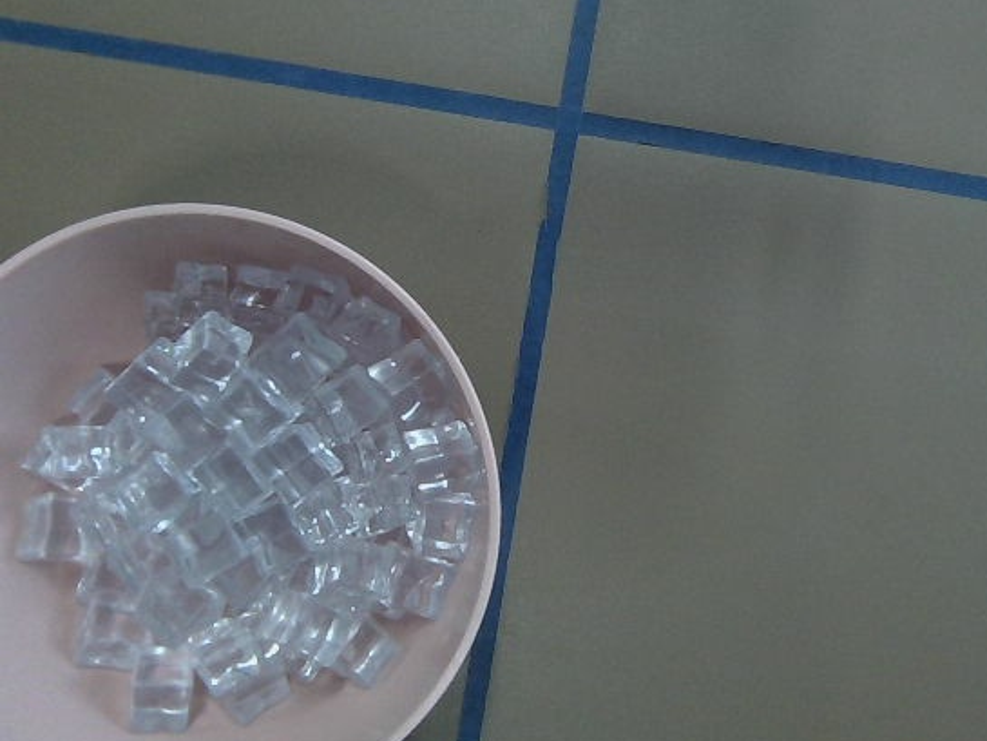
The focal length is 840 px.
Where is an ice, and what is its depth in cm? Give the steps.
Pixel: (163, 676)
Opposite edges: (160, 730), (165, 647)
Apparent size = sqrt((165 - 160)^2 + (730 - 647)^2) = 83 px
Real size: about 3.0 cm
Depth = focal length * real size / apparent size = 840 * 3.0 / 83 = 30.4 cm
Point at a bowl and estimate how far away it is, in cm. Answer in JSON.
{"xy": [75, 287], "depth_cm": 29.5}
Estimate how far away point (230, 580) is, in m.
0.32
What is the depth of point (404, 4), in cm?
36.6
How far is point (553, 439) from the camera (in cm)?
36.9
